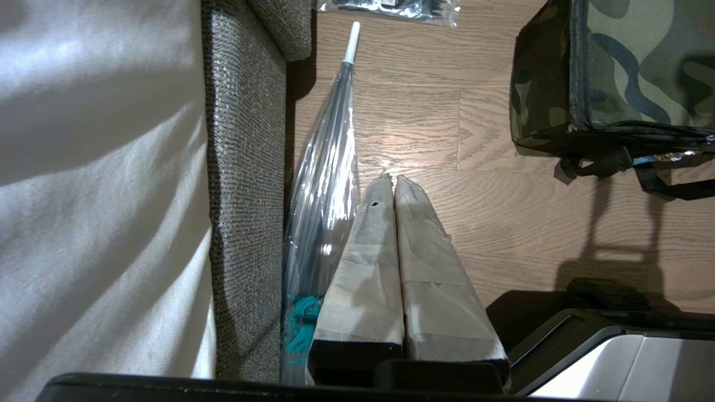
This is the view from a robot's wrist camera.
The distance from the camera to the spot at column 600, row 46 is 40.9 cm.
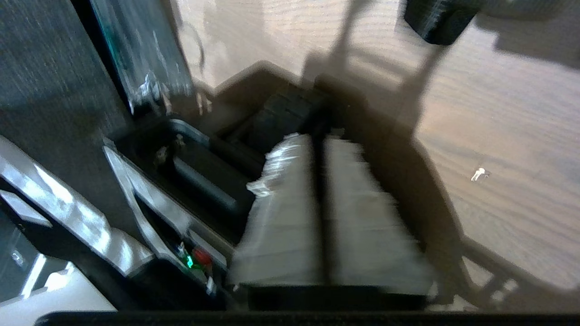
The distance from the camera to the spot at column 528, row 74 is 26.2 cm.
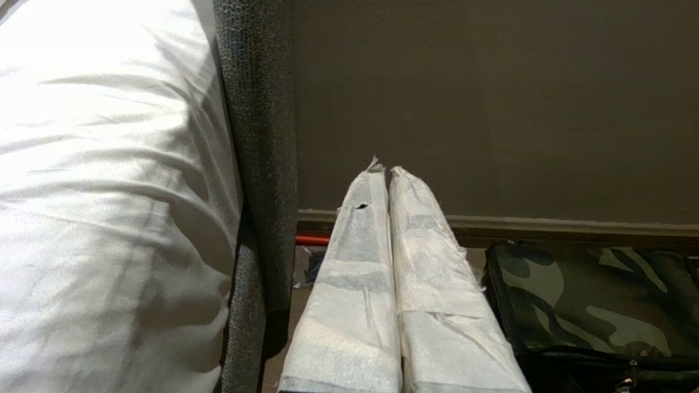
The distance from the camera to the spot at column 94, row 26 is 39.0 cm.
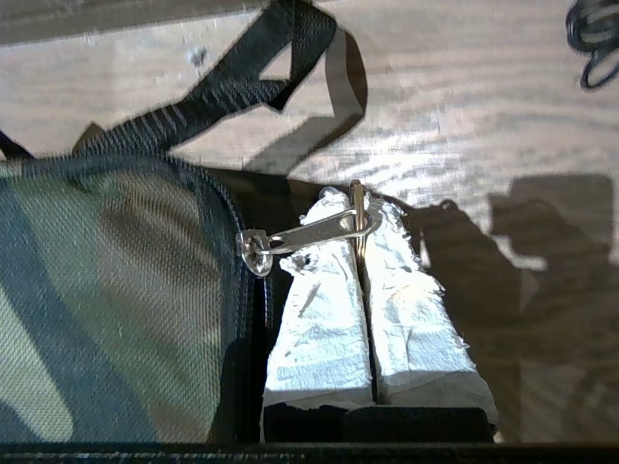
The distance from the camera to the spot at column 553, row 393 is 24.0 cm.
